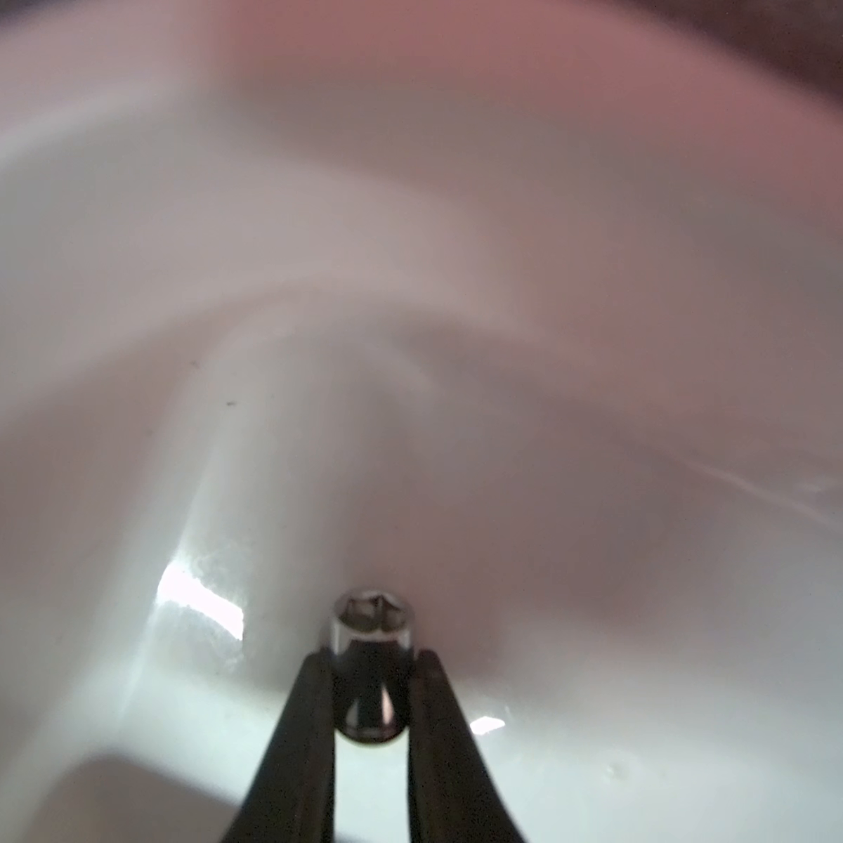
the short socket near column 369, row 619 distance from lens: 9.0 centimeters
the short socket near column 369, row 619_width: 1.4 centimeters
